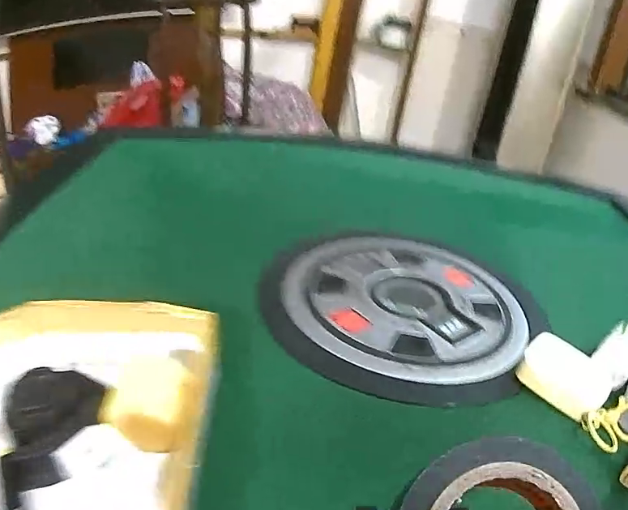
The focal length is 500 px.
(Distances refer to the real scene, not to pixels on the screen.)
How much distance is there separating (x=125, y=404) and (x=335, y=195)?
38.0 centimetres

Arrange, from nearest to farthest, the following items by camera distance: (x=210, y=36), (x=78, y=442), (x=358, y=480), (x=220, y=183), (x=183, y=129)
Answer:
1. (x=78, y=442)
2. (x=358, y=480)
3. (x=220, y=183)
4. (x=183, y=129)
5. (x=210, y=36)

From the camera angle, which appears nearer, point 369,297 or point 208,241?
point 369,297

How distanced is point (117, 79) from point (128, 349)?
2.265m

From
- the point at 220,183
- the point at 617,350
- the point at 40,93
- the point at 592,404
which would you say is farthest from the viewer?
the point at 40,93

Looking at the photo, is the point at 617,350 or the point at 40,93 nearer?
the point at 617,350

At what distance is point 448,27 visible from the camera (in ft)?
6.925

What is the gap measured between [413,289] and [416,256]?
57 mm

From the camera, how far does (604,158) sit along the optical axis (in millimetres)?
1692

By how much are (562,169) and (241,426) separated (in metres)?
2.087

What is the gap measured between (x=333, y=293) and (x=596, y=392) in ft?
0.656

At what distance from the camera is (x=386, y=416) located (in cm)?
26.7

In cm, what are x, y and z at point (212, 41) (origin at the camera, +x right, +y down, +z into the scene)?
(-33.7, -68.8, 146.3)

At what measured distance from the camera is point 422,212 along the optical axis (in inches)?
21.12

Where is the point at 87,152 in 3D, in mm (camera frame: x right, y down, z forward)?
(-324, -164, 657)

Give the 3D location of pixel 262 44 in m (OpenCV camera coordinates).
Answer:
(-0.268, -0.980, 2.147)

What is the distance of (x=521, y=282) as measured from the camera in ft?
1.384

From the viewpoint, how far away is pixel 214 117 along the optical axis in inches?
61.52

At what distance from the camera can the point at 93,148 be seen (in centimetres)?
67.2

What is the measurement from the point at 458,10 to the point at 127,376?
2.323 meters

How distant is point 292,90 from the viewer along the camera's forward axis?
6.794 ft

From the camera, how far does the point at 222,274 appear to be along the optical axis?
386 mm

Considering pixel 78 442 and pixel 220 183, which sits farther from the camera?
pixel 220 183
